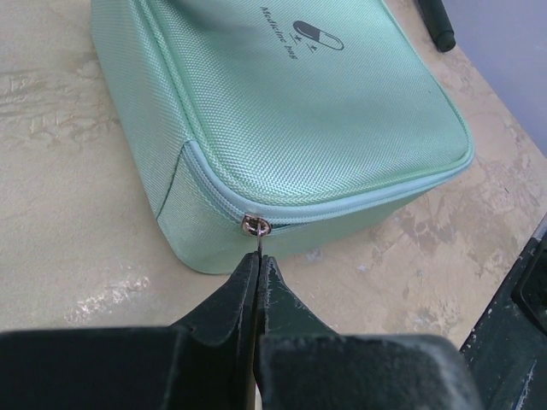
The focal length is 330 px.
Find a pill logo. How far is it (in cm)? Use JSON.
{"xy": [304, 29], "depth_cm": 20.9}
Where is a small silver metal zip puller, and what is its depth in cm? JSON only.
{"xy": [257, 226], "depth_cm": 13.8}
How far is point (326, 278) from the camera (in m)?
0.257
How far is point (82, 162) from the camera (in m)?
0.209
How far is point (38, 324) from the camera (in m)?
0.165
